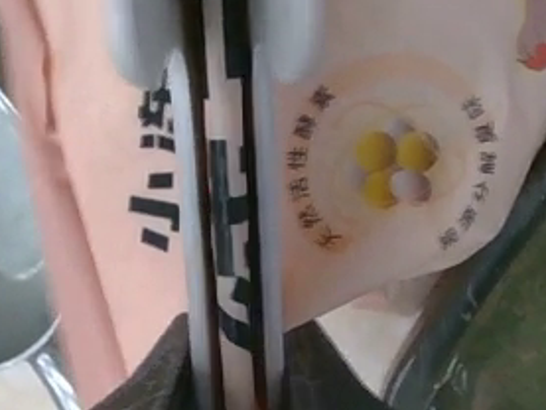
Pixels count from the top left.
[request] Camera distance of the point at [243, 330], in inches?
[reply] About 4.4 in.
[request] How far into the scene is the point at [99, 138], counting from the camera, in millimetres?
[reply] About 158 mm.
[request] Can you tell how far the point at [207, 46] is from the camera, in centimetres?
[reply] About 9.7 cm.
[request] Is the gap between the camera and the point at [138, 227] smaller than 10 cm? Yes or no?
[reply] No.
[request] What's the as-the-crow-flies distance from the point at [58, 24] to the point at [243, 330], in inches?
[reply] About 3.1 in.
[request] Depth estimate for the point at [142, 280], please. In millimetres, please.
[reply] About 157 mm.
